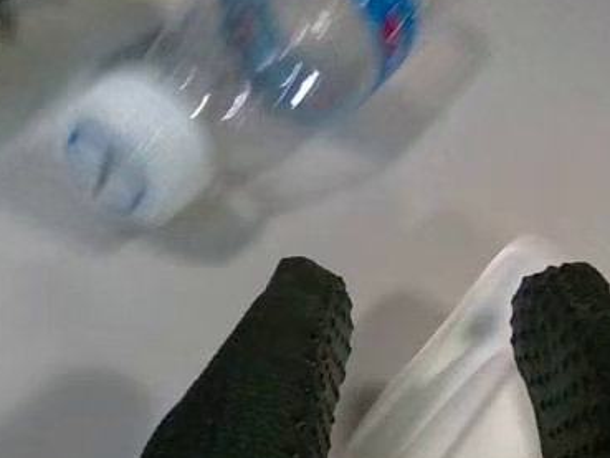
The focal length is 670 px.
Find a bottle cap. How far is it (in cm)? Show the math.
Location: (138, 157)
Opposite edges: (87, 87), (177, 212)
Span in pixels = sqrt((177 - 87)**2 + (212 - 87)**2) = 154 px
Actual span ~ 3.3 cm
Depth = focal length * actual span / span in pixels = 670 * 3.3 / 154 = 14.4 cm
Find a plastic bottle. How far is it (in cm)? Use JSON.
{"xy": [298, 30], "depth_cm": 16.8}
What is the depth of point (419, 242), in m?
0.20
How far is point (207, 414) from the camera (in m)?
0.06
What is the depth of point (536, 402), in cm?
8.9
